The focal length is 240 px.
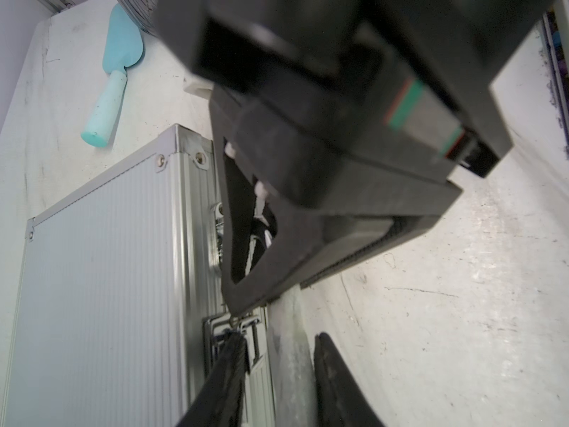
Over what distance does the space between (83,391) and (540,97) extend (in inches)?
13.25

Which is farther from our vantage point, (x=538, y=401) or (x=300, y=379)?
(x=538, y=401)

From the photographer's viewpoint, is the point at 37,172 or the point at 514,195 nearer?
the point at 514,195

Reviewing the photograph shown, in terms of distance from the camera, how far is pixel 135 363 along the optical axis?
114 millimetres

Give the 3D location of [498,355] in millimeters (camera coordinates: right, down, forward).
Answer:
(126, 78, 142)

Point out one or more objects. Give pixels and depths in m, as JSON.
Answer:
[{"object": "ribbed silver case", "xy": [103, 281], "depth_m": 0.139}]

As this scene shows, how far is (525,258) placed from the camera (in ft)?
0.481

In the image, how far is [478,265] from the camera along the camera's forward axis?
0.154 metres

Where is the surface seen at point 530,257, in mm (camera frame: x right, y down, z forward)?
(150, 25, 146)

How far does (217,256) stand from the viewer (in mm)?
119

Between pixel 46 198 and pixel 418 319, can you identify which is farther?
pixel 46 198

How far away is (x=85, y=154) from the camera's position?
0.315m

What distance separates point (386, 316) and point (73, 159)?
411mm

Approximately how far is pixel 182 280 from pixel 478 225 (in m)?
0.182

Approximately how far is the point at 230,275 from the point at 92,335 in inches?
4.20

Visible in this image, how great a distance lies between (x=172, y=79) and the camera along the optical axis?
0.292m

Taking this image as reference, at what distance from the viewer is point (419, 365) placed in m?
0.153

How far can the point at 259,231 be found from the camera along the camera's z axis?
97 mm
